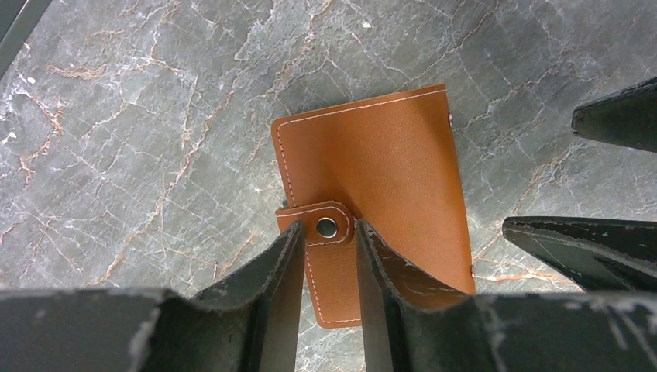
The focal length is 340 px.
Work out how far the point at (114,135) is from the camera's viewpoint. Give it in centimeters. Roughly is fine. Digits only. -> 17
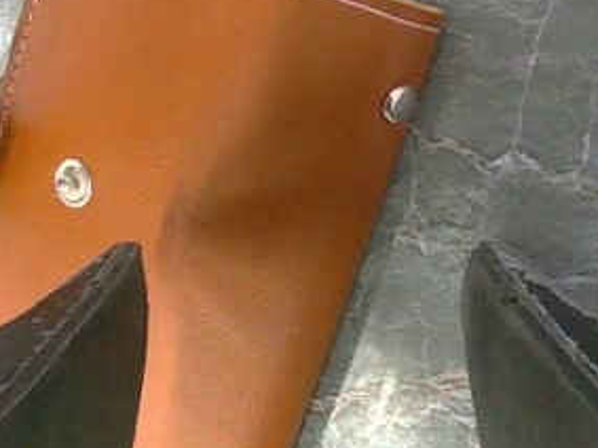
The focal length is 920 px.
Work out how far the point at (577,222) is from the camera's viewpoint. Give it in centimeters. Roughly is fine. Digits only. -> 14
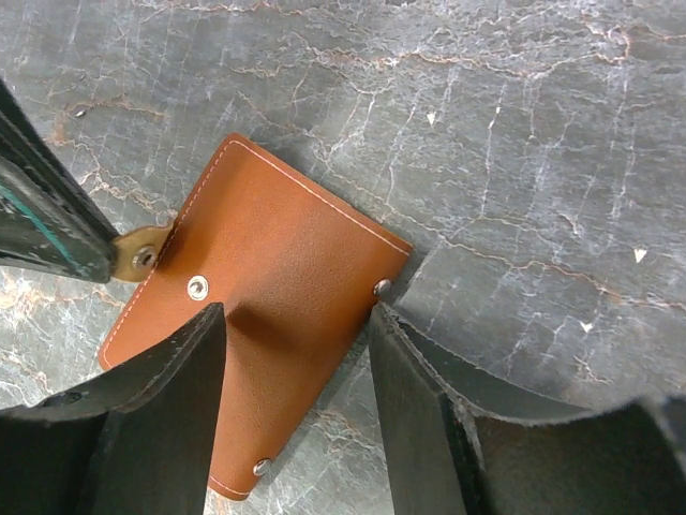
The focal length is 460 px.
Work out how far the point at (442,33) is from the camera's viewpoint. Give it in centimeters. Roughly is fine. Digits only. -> 16
